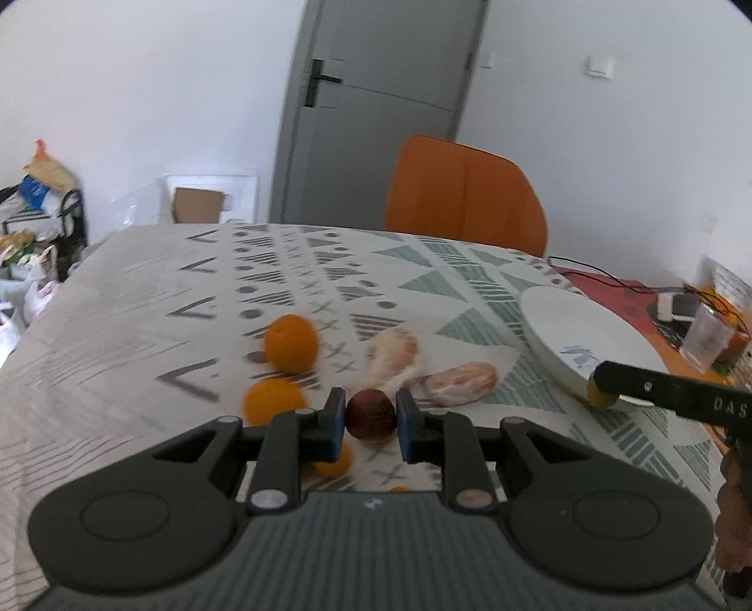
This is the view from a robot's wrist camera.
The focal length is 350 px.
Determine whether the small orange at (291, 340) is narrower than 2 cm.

nope

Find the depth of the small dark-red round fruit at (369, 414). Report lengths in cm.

12.9 cm

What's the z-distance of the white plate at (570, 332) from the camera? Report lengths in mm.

376 mm

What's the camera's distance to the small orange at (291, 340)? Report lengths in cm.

23.4 cm

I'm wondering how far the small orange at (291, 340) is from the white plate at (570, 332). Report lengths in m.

0.327 m

